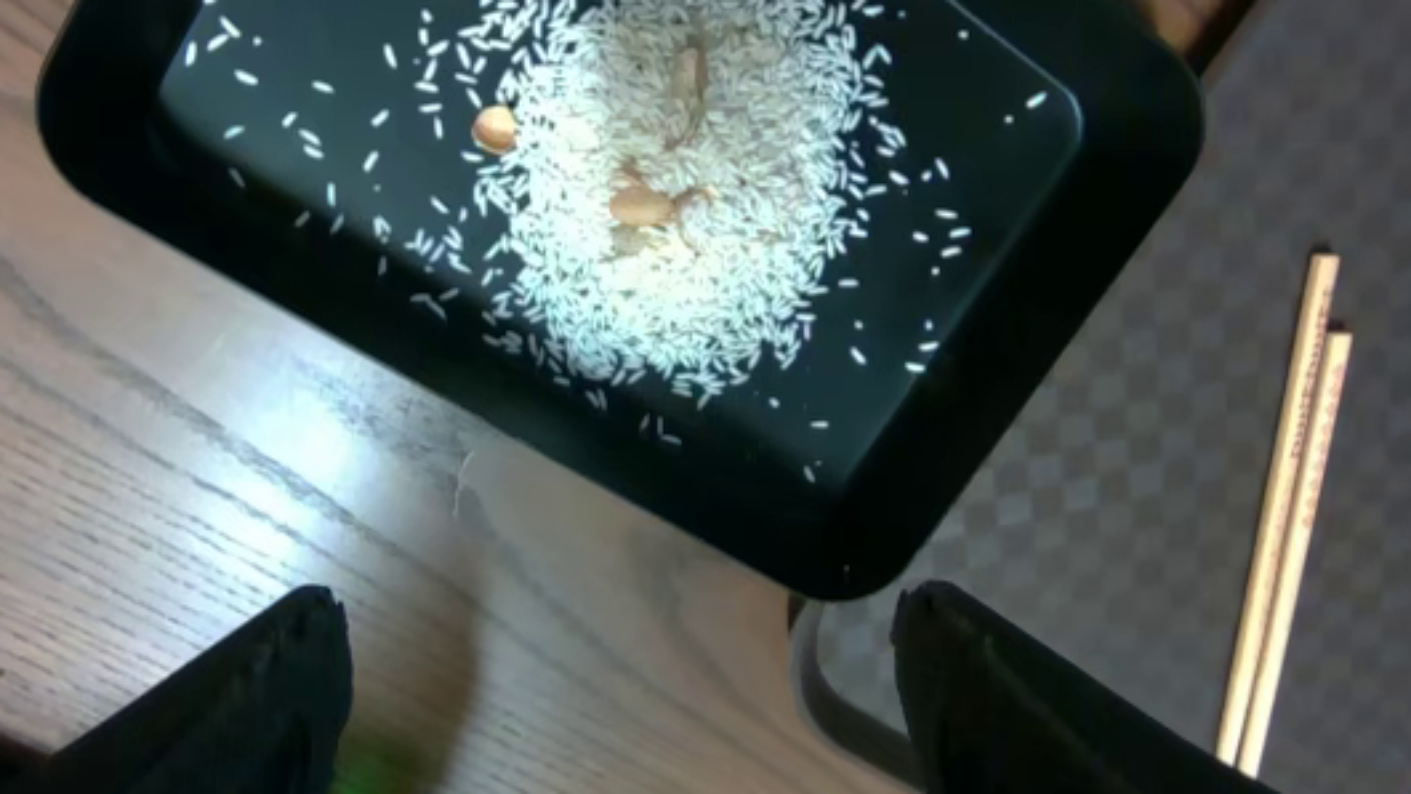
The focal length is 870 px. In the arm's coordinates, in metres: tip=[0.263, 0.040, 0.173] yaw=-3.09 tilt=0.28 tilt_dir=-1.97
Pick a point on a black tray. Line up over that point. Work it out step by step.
Black tray: pixel (997, 30)
Going straight down, the gripper lands at: (539, 313)
Gap right in the image ≈ 0.143 m
Gap up in the image ≈ 0.088 m
Image right, in the arm's axes = (cos(yaw), sin(yaw)) = (cos(-3.09), sin(-3.09)) = (-0.999, -0.052)
Image up, in the arm's axes = (-sin(yaw), cos(yaw)) = (0.052, -0.999)
Move = gap right * image right + gap up * image up = 0.143 * (-0.999, -0.052) + 0.088 * (0.052, -0.999) = (-0.138, -0.095) m
Goal = tip + move = (0.263, 0.040) + (-0.138, -0.095) = (0.125, -0.055) m
Distance to move = sqrt((-0.138)^2 + (-0.095)^2) = 0.168 m
Lined up before the move (within 0.02 m)? 0.168 >= 0.02, so no
